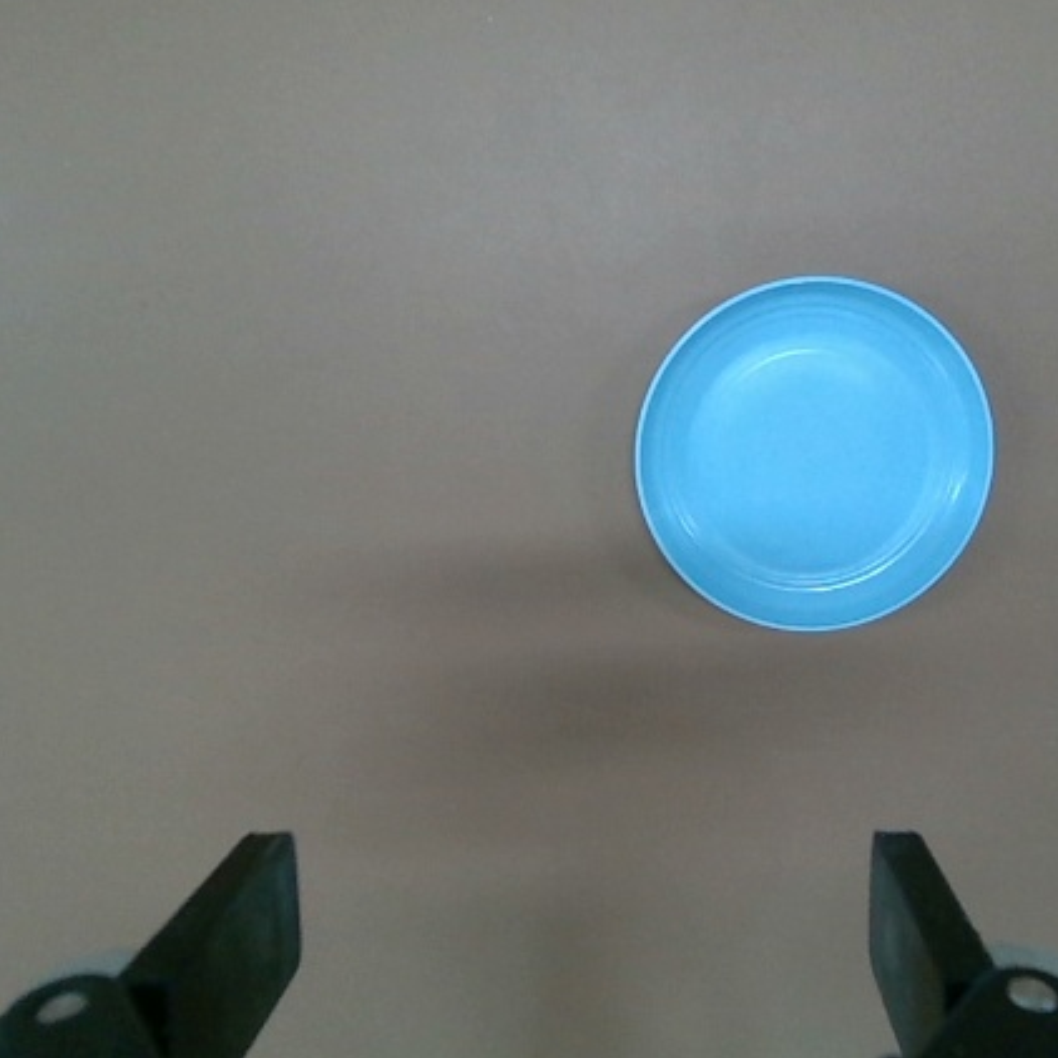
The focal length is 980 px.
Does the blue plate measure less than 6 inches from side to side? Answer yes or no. no
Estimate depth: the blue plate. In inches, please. 21.7 inches
